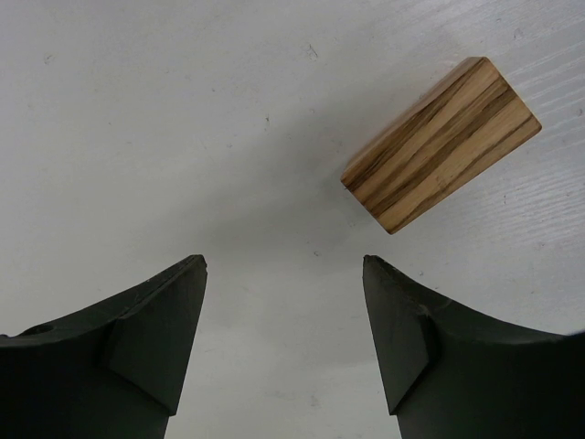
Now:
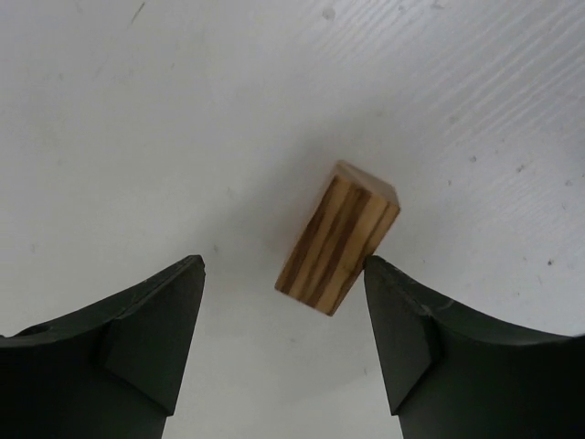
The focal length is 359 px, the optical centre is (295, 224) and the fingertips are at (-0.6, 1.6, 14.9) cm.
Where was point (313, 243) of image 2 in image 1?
[414, 138]
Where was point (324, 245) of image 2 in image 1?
[426, 144]
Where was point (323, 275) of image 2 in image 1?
[407, 181]
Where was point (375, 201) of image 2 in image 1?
[516, 107]
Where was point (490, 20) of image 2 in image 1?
out of view
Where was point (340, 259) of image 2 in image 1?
[438, 167]
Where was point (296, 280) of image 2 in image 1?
[373, 177]
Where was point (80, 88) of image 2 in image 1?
out of view
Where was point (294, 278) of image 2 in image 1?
[371, 174]
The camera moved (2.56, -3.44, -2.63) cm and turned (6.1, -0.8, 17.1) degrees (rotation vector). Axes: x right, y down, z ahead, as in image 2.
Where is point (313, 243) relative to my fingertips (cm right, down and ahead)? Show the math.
Same point in image 1: (414, 138)
Lens distortion: small
With the camera's turn undone = (414, 138) rotated by (-6.1, 0.8, -17.1) degrees = (392, 146)
Shift in y = 146 − 243 = -97 px
Pixels from centre = 146 − 224 = -78 px
Depth = (focal length × move down − pixels from centre × move ahead) ÷ shift = (359 × (-3.44) − (-78) × (-2.63)) ÷ (-97) = (-1234.96 − 205.14) ÷ (-97) = -1440.1 ÷ (-97) = 14.8 cm
Right of the camera = (x − centre x) × depth ÷ focal length = (313 − 295) × 14.8 ÷ 359 = 0.7 cm
Down from the camera = (y − centre y) × depth ÷ focal length = (243 − 224) × 14.8 ÷ 359 = 0.8 cm
Offset = (right, down, depth) − fingertips = (0.7, 0.8, 14.8) − (-0.6, 1.6, 14.9) = (1.3, -0.8, -0.1) cm
Is that point where the fingertips would close? maybe
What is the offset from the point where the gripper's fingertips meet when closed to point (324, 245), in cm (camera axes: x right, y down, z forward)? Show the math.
Same point in image 1: (426, 144)
Lens distortion: small
With the camera's turn undone = (426, 144) rotated by (-6.1, 0.8, -17.1) degrees = (405, 148)
Shift in y = 148 − 245 = -97 px
Pixels from centre = 148 − 224 = -76 px
Depth = (focal length × move down − pixels from centre × move ahead) ÷ shift = (359 × (-3.44) − (-76) × (-2.63)) ÷ (-97) = (-1234.96 − 199.88) ÷ (-97) = -1434.84 ÷ (-97) = 14.8 cm
Right of the camera = (x − centre x) × depth ÷ focal length = (324 − 295) × 14.8 ÷ 359 = 1.2 cm
Down from the camera = (y − centre y) × depth ÷ focal length = (245 − 224) × 14.8 ÷ 359 = 0.9 cm
Offset = (right, down, depth) − fingertips = (1.2, 0.9, 14.8) − (-0.6, 1.6, 14.9) = (1.8, -0.7, -0.1) cm
Is that point where the fingertips would close? yes
